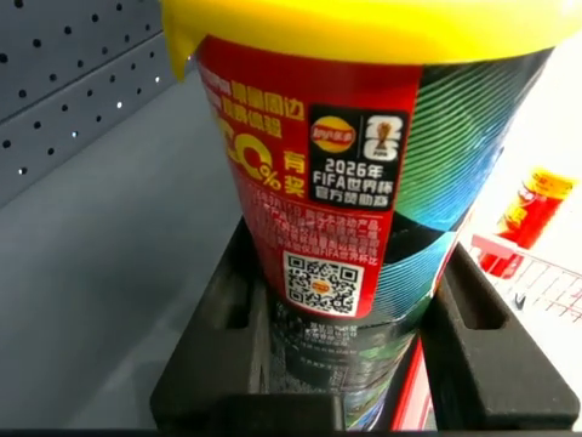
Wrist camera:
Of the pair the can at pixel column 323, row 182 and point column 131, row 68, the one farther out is point column 131, row 68.
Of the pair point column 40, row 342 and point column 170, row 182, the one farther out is point column 170, row 182.
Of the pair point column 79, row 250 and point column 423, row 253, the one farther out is point column 79, row 250.
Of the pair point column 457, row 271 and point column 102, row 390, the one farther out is point column 102, row 390.
